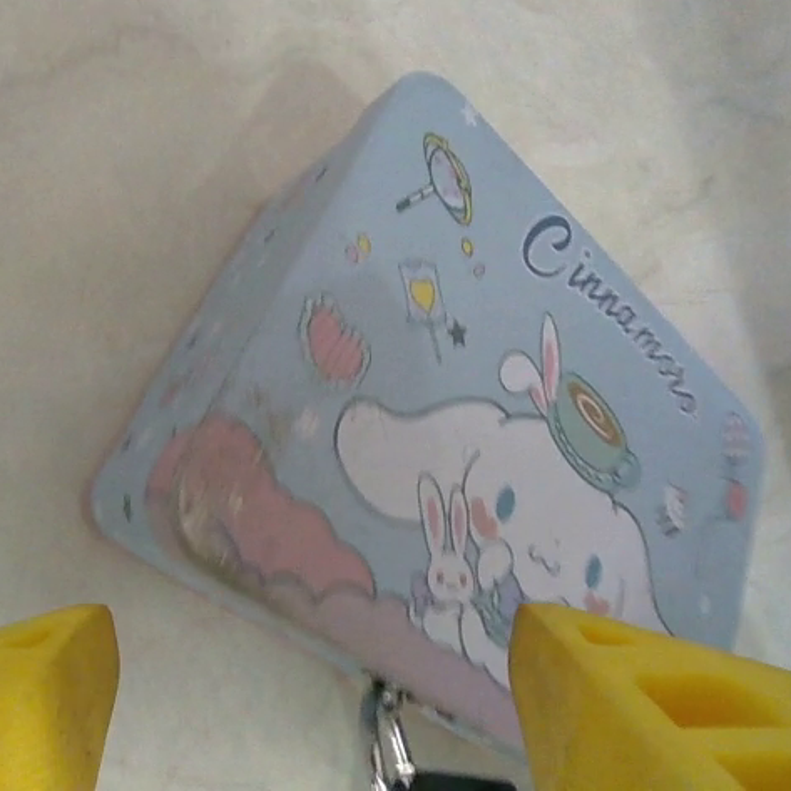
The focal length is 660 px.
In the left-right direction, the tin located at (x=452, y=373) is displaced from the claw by 3.1 cm right.
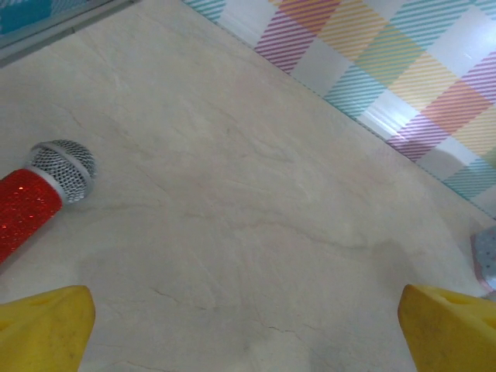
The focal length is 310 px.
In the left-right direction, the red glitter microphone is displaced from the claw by 13.6 cm left.
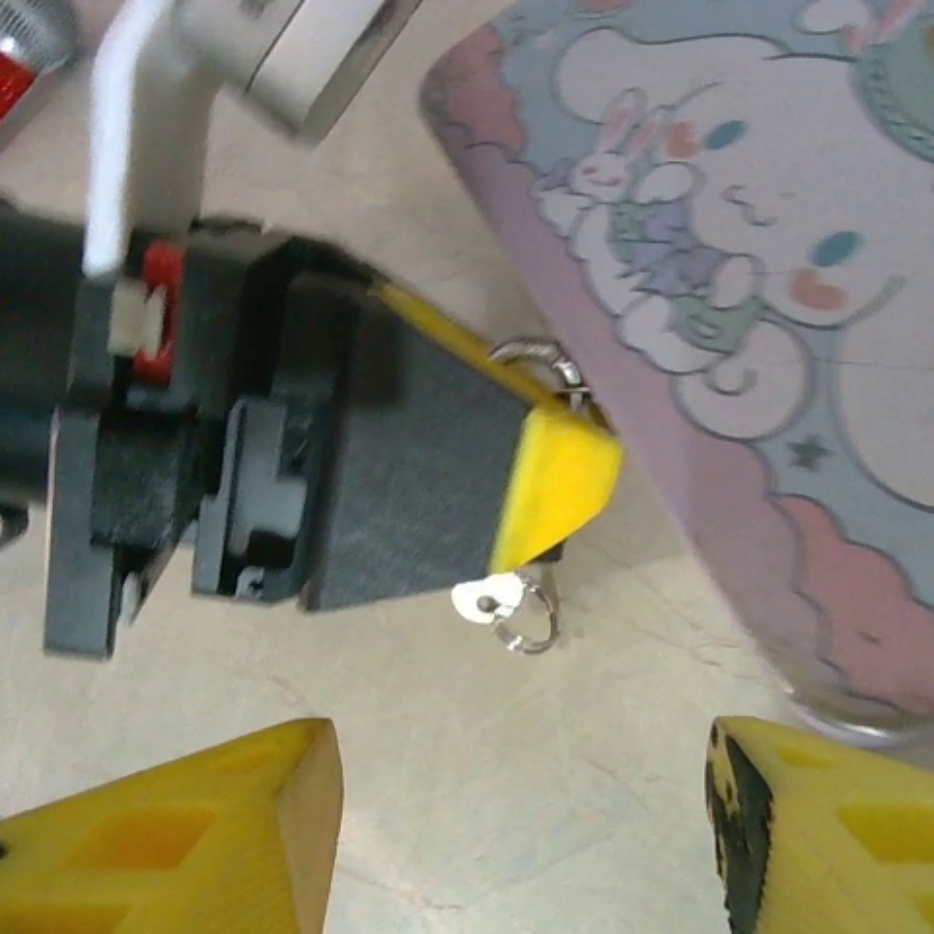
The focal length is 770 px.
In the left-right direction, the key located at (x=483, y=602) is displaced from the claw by 0.8 cm left.
